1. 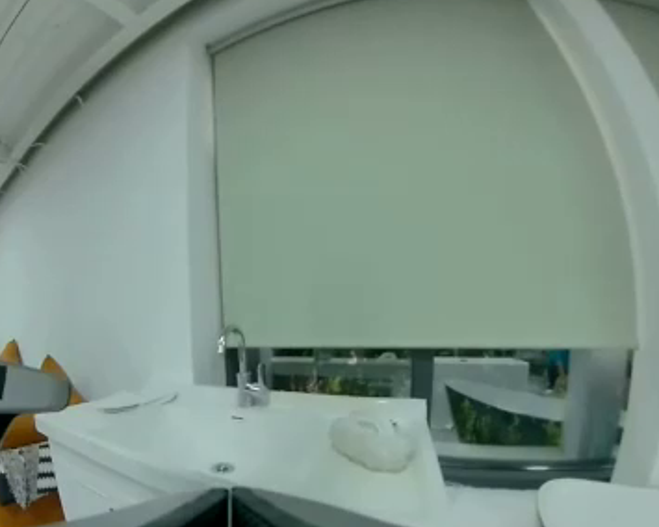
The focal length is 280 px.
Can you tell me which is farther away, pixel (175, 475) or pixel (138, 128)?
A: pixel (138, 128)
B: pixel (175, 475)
A
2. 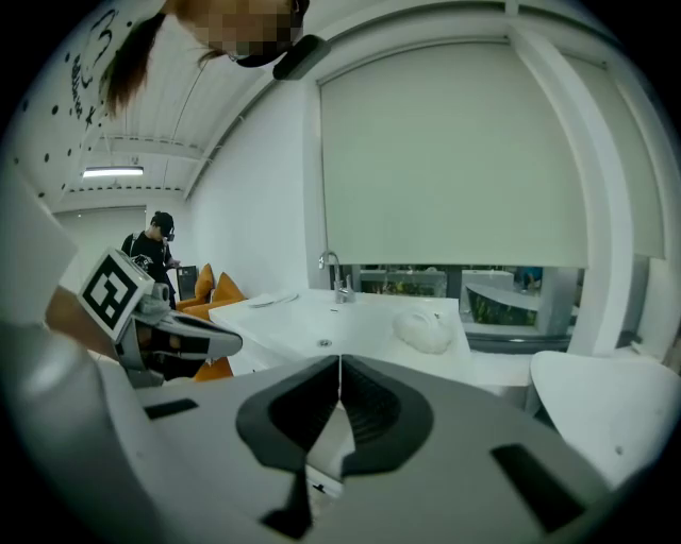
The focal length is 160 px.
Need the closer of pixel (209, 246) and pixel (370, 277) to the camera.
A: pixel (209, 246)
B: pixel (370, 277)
B
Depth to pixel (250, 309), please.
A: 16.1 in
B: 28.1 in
B
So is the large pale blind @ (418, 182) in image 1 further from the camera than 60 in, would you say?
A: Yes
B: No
B
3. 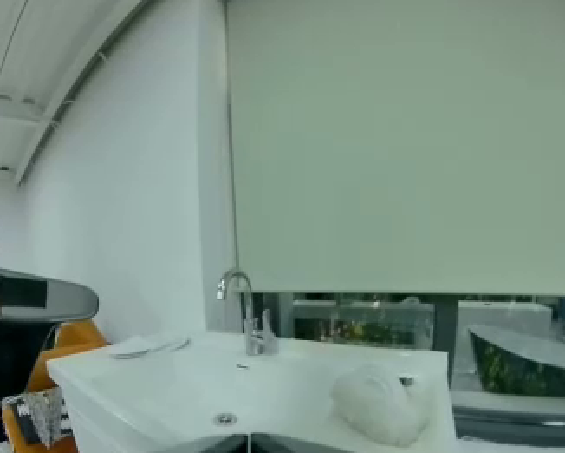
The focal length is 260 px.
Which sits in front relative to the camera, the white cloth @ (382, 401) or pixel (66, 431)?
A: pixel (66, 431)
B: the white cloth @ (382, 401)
B
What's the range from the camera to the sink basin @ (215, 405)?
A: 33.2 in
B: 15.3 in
B
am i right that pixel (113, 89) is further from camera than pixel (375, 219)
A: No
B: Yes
B
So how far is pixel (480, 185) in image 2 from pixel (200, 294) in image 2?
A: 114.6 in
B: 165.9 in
A
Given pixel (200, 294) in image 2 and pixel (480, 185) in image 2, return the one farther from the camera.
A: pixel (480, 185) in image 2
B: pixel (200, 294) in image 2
B
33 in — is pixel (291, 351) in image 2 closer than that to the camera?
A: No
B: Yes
B
